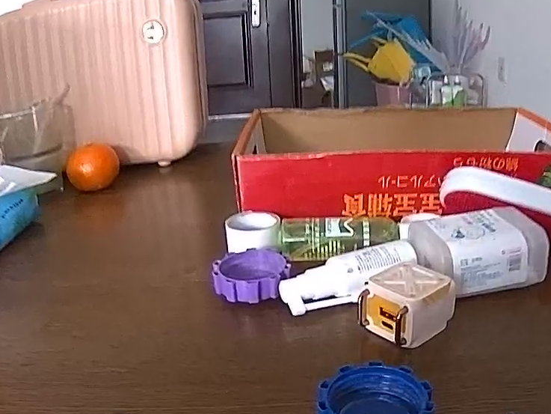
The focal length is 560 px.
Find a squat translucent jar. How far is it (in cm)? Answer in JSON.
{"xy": [477, 245], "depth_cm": 35.3}
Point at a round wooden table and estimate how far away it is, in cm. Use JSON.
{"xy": [99, 350], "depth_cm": 32.9}
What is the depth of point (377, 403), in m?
0.27
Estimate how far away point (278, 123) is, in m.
0.65
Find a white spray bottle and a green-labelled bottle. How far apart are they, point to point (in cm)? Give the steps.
White spray bottle: at (350, 272), depth ≈ 36.4 cm
Green-labelled bottle: at (339, 234), depth ≈ 41.1 cm
Offset across the image ≈ 2.9 cm
Depth offset = 41.1 - 36.4 = 4.7 cm
Total distance = √(offset across the image² + depth offset²) = √(2.9² + 4.7²) = 5.5 cm
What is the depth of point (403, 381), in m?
0.27
